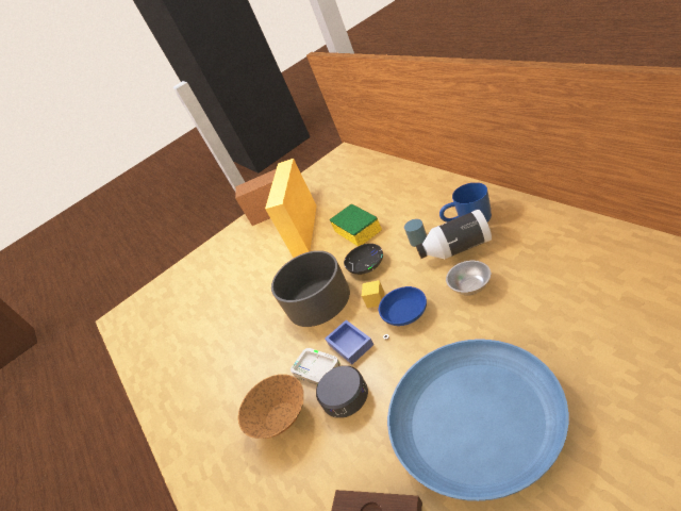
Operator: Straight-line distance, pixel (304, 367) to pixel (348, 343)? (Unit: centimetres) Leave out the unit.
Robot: 9.3
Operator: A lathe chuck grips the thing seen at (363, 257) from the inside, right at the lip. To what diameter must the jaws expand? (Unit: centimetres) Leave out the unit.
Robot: 8.7
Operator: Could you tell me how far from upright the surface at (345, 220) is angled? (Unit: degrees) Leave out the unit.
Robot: 89
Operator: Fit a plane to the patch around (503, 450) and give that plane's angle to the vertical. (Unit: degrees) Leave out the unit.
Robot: 90
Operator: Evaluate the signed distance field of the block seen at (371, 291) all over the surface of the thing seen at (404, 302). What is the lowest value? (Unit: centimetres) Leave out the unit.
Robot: 0.7
